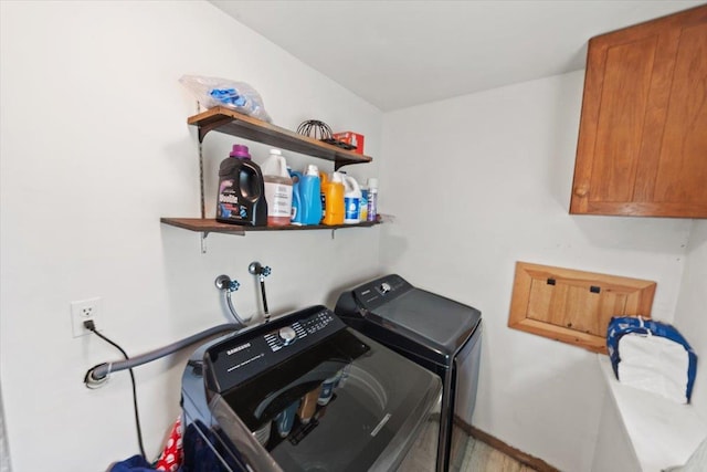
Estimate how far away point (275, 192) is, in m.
1.101
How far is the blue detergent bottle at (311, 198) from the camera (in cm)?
121.5
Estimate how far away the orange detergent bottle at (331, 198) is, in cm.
132.0
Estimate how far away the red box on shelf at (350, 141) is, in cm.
148.7
